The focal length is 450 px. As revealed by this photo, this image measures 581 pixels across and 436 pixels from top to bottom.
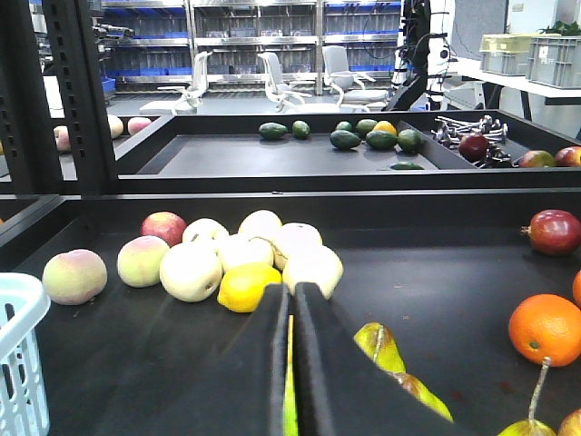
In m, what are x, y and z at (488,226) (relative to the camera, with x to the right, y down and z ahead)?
(0.379, 0.043, 0.852)

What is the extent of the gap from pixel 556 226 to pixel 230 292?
52.3 centimetres

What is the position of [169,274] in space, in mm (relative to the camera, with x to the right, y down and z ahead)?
(-163, 97, 618)

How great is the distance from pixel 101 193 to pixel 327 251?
1.612 ft

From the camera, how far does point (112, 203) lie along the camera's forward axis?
0.85 metres

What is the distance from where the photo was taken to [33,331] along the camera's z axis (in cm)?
38.6

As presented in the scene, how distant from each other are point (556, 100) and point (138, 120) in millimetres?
1778

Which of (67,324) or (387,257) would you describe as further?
(387,257)

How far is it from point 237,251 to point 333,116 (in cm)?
104.1

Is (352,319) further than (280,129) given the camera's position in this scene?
No

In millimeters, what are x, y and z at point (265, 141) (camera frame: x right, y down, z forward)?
(-76, -212, 1513)

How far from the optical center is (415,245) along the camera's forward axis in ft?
2.60

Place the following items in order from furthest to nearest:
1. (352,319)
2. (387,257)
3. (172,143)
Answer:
(172,143)
(387,257)
(352,319)

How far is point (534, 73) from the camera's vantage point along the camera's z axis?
2.29 metres

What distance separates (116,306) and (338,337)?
2.030ft

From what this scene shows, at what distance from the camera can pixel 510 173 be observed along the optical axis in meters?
0.93

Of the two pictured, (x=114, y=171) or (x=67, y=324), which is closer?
(x=67, y=324)

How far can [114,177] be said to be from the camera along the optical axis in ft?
3.03

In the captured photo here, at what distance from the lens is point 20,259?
2.321 ft

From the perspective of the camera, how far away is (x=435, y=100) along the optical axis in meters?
2.29

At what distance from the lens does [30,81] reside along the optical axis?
0.85m

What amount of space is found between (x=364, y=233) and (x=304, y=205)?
12.4 cm

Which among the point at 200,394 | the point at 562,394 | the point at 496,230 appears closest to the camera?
the point at 200,394
